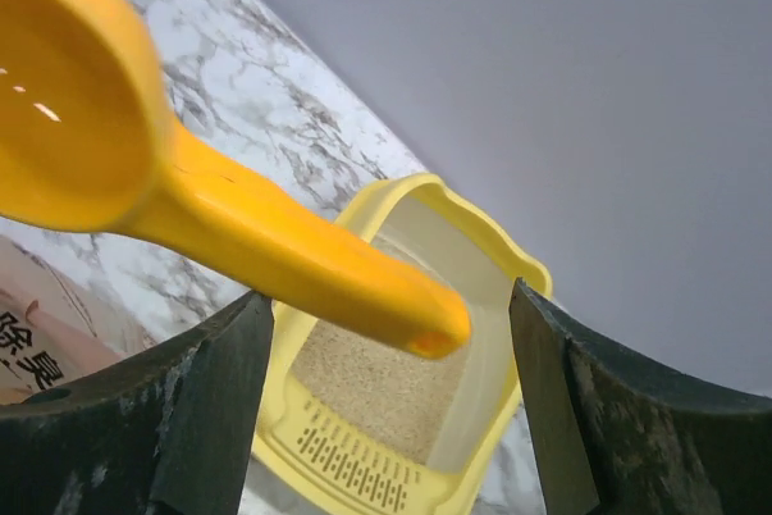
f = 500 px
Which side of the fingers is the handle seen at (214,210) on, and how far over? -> left by 40 millimeters
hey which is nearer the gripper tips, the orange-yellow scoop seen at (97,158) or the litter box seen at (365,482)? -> the orange-yellow scoop
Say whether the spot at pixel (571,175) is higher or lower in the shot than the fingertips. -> higher
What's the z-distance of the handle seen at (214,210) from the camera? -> 116 millimeters
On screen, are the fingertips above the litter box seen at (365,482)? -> yes
